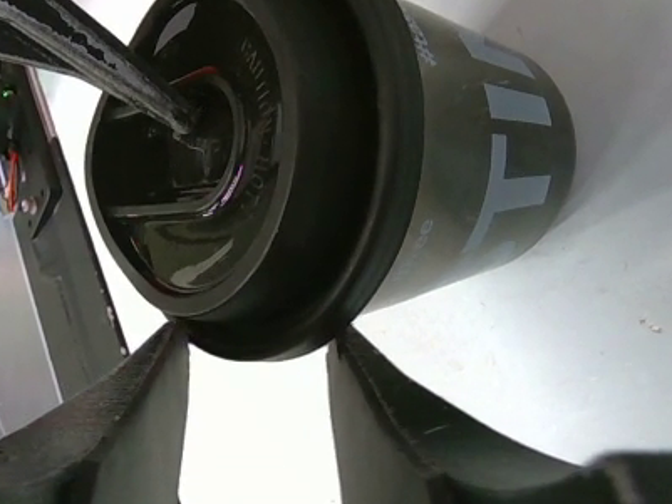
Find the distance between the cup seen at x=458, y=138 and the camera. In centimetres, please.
About 12.9 cm
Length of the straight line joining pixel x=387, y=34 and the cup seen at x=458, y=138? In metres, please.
About 0.027 m
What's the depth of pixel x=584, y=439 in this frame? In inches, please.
About 7.5 in
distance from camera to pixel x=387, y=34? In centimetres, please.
About 11.1 cm
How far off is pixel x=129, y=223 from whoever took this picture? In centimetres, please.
About 14.1 cm
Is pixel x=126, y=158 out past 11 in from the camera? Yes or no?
No
